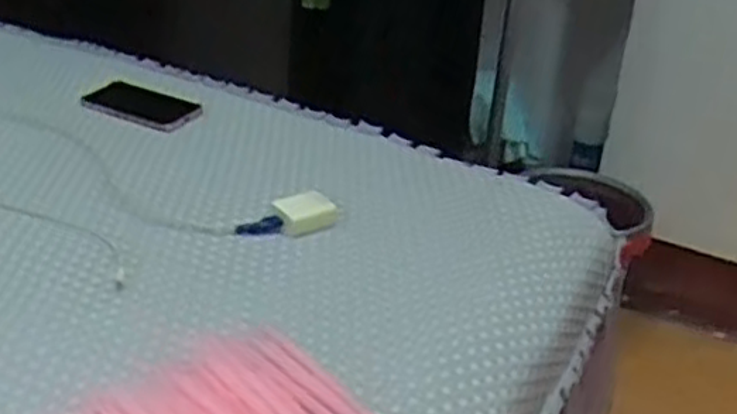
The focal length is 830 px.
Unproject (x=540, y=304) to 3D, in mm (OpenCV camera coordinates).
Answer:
(166, 94, 802)

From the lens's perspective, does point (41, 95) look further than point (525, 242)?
Yes

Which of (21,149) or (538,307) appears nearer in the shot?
(538,307)

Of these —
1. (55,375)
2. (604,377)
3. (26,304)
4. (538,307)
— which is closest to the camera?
(55,375)

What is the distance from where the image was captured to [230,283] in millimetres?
768

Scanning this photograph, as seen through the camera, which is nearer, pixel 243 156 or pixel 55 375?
pixel 55 375

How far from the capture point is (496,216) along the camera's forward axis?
0.91 m

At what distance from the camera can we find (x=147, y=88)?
3.759ft

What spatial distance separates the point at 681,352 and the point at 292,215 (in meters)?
1.02

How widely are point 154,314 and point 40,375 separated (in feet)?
0.35

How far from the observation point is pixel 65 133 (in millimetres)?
1003

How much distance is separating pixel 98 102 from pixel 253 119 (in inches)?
8.48

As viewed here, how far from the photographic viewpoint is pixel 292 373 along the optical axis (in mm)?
649

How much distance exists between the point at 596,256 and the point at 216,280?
428mm

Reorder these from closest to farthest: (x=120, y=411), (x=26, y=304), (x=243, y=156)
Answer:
(x=120, y=411) → (x=26, y=304) → (x=243, y=156)

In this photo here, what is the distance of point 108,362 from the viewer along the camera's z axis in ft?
2.15

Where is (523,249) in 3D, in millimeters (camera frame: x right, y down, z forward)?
(162, 44, 869)

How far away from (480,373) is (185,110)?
584mm

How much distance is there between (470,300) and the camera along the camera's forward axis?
0.78m

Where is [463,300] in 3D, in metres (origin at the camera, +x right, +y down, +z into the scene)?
(0.089, 0.087, 0.778)

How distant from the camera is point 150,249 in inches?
31.68

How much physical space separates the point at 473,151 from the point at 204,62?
2.212ft

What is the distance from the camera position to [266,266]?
799 millimetres
